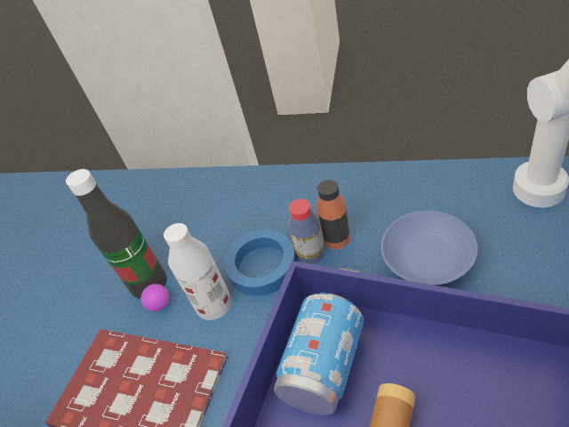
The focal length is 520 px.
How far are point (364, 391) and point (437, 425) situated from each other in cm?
9.5

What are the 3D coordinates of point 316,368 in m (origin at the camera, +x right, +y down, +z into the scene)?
(0.036, 0.176, 0.588)

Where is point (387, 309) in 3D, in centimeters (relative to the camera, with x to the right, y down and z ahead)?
(14.1, 13.1, 70.4)

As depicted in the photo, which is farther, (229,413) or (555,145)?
(555,145)

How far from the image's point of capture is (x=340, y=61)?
253.0 cm

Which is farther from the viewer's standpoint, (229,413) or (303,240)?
(303,240)

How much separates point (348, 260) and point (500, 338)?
0.800 ft

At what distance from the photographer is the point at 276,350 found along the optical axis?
679mm

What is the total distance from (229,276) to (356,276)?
0.206 meters

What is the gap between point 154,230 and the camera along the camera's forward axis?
90.9 centimetres

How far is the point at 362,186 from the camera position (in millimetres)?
886

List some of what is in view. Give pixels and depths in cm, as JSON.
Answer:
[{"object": "ball", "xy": [155, 297], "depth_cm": 76.6}, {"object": "jar", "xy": [319, 354], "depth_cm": 59.9}, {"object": "bottle", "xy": [196, 273], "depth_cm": 68.4}]

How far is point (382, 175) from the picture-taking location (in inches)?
35.19

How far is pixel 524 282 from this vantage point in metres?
0.701

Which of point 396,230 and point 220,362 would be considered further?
point 396,230

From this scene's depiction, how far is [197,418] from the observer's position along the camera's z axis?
65.4 centimetres

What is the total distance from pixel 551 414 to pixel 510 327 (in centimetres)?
10.7

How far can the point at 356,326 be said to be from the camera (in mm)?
641
